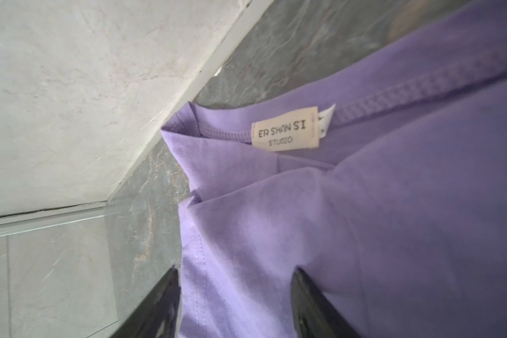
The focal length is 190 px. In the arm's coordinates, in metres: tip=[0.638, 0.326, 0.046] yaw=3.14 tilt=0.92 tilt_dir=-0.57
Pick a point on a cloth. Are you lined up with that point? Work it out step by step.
Cloth: pixel (432, 88)
Where the gripper would land, going straight down: (254, 266)
Gap right in the image ≈ 0.066 m
Gap up in the image ≈ 0.074 m
Image right, in the arm's axes = (cos(yaw), sin(yaw)) = (cos(3.14), sin(3.14)) = (-1.000, 0.002)
Image up, in the arm's axes = (-sin(yaw), cos(yaw)) = (-0.002, -1.000)
Move = gap right · image right + gap up · image up = 0.066 · (-1.000, 0.002) + 0.074 · (-0.002, -1.000) = (-0.066, -0.074) m
New position = tip + move = (0.638, 0.326) + (-0.066, -0.074) = (0.572, 0.252) m
Distance to move = √((-0.066)² + (-0.074)²) = 0.099 m
Lined up (within 0.02 m)? 0.099 ≥ 0.02, so no
